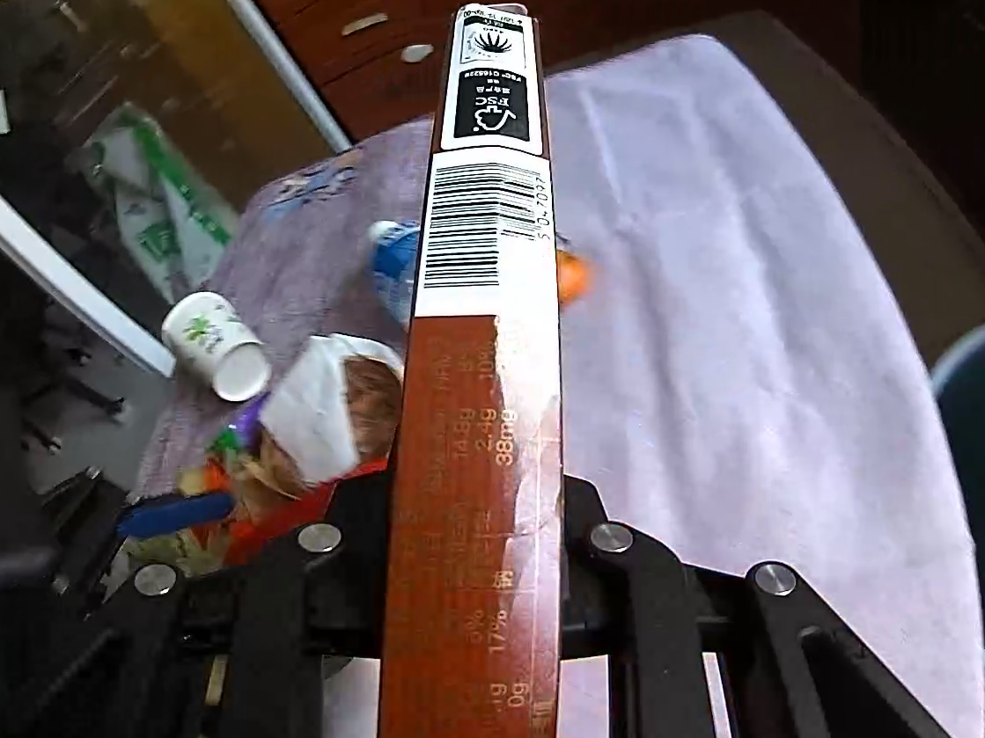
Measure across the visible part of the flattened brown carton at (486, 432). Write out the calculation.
Real size ≈ 2.3 cm
Endpoints: (400, 429), (560, 436)
Apparent size = √((560 − 400)² + (436 − 429)²) = 160 px
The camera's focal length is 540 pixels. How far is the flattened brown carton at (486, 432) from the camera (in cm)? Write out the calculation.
Distance = focal length × real size ÷ apparent size = 540 × 2.3 ÷ 160 = 7.8 cm
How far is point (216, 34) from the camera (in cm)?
107.8
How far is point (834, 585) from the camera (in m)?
0.173
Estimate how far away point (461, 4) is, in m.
1.232
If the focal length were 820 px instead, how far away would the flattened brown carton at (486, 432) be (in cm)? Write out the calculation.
Distance = focal length × real size ÷ apparent size = 820 × 2.3 ÷ 160 = 11.8 cm
